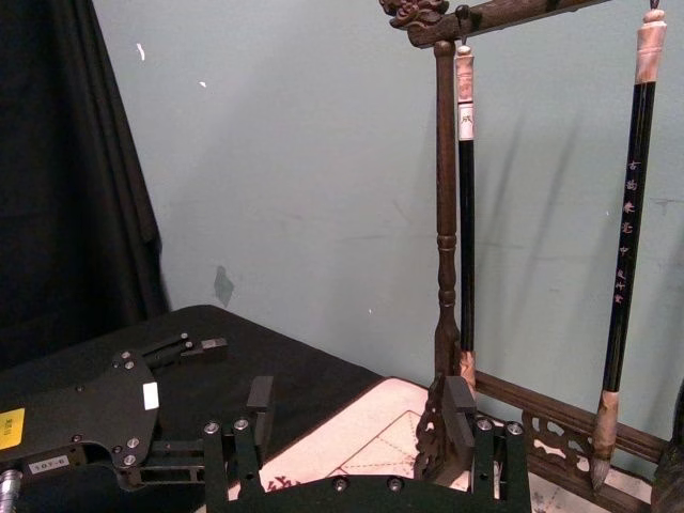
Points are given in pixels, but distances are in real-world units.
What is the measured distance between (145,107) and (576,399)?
831 millimetres

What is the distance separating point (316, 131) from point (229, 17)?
213 mm

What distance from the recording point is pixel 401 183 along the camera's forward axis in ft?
1.481

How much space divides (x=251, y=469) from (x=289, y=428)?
1.046 ft

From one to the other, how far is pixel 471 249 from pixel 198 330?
1.555ft

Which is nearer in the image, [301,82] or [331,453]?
[331,453]

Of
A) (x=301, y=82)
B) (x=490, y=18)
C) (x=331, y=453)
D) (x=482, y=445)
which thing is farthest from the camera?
(x=301, y=82)

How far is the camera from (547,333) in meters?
0.380

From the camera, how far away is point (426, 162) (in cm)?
42.3

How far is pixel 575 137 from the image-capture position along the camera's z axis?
32.3cm

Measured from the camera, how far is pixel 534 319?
1.267 feet

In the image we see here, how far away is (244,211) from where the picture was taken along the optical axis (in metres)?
0.658

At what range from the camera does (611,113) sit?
30.1 centimetres

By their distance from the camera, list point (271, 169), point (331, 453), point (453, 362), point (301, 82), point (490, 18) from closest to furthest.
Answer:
point (490, 18) < point (453, 362) < point (331, 453) < point (301, 82) < point (271, 169)

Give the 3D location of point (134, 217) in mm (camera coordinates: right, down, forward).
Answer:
(-413, -81, 826)

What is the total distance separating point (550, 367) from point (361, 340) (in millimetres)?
230

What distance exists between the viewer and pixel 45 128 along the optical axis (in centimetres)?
75.2

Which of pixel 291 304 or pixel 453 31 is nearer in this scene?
pixel 453 31

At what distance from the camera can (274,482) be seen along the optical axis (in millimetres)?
361

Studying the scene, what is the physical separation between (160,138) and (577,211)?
28.31 inches

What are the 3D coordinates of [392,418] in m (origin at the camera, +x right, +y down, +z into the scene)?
(0.051, 0.164, 0.427)

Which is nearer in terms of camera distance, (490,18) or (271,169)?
(490,18)

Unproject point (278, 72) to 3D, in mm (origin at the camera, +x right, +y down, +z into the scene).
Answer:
(-81, -234, 524)
